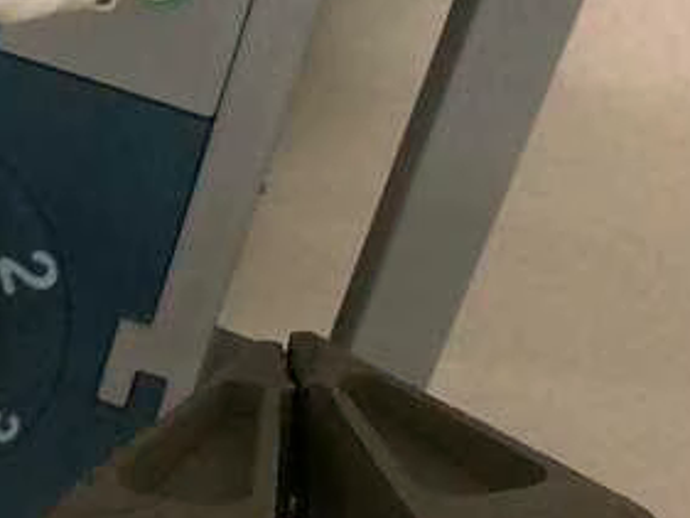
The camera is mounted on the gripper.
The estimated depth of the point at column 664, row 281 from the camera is 10.6 inches.
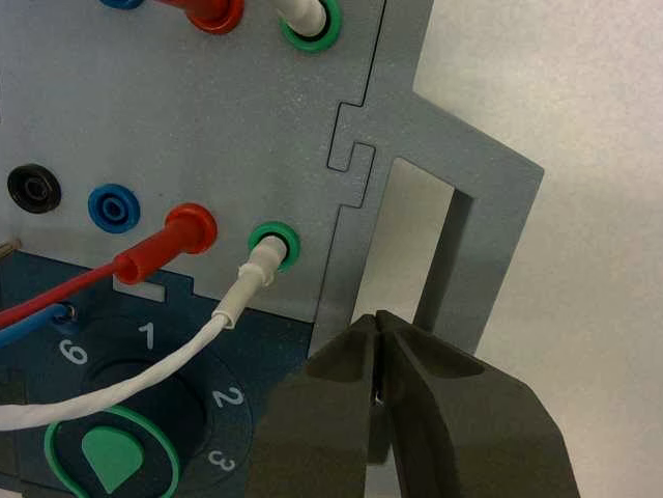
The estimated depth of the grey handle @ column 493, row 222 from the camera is 4.5 inches.
